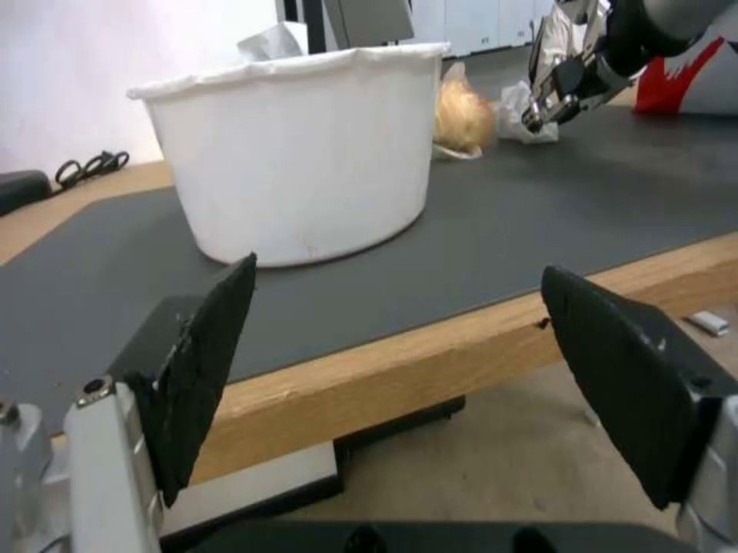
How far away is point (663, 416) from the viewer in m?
0.077

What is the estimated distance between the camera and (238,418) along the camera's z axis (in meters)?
0.152

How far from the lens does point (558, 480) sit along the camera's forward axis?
3.323ft

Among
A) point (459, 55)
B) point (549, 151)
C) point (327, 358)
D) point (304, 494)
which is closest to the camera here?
point (327, 358)

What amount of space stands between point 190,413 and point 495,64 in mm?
3346

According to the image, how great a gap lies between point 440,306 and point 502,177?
0.200m

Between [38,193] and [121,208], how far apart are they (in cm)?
21.8

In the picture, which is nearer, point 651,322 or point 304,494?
point 651,322

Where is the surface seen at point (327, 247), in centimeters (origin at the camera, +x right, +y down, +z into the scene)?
(-2.5, -1.4, 23.5)

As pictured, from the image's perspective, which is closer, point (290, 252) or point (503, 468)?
point (290, 252)

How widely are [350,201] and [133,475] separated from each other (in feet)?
0.586

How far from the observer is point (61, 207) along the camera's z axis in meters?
0.480

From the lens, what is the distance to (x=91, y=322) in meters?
0.212

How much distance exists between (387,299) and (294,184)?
7.3cm

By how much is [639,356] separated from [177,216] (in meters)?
0.387

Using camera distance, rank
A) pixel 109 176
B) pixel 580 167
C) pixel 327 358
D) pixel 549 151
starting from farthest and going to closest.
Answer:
1. pixel 109 176
2. pixel 549 151
3. pixel 580 167
4. pixel 327 358

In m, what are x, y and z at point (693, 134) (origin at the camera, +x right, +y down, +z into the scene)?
(0.352, -0.117, 0.400)

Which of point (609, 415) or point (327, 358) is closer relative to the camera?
point (609, 415)

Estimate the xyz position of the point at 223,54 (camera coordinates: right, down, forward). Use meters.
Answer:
(-0.274, -0.317, 0.701)

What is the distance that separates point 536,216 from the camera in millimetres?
268

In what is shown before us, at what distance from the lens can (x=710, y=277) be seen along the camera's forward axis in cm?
19.5

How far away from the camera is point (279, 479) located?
1.012m

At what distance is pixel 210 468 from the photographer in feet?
0.510
